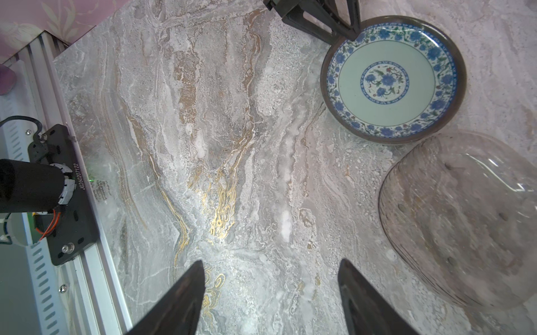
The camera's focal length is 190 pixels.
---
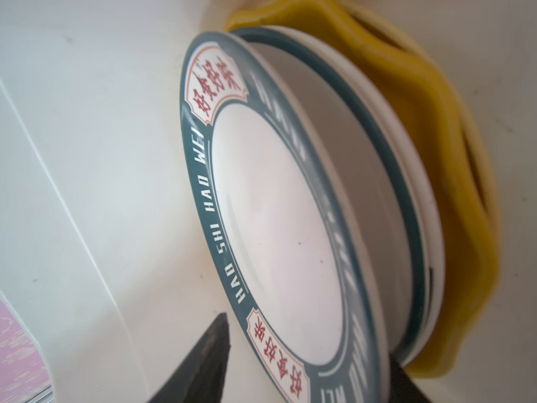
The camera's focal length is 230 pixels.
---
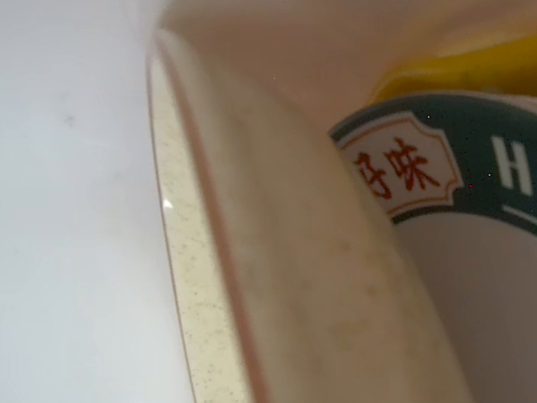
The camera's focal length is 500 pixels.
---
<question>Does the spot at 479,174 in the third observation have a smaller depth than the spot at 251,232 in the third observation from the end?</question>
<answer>yes</answer>
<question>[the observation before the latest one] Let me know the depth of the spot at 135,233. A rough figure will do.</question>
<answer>about 8 inches</answer>
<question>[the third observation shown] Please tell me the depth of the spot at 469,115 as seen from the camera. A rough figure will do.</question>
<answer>about 3 inches</answer>
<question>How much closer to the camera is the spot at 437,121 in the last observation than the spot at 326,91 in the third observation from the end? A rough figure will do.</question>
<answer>5 inches</answer>
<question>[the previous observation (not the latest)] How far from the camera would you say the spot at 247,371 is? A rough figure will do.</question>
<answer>about 7 inches</answer>
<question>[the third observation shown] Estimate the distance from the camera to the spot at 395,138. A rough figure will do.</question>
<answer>about 4 inches</answer>
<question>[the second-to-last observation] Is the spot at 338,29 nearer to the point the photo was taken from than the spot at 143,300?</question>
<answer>yes</answer>
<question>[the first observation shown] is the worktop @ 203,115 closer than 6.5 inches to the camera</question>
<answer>no</answer>
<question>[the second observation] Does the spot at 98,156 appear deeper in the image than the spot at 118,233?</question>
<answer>no</answer>
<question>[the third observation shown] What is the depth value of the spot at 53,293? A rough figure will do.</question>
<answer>about 7 inches</answer>
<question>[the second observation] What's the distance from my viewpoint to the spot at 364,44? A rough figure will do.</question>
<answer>about 3 inches</answer>
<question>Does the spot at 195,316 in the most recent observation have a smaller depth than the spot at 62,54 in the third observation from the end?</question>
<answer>yes</answer>
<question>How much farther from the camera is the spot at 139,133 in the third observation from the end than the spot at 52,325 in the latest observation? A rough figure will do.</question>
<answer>4 inches</answer>
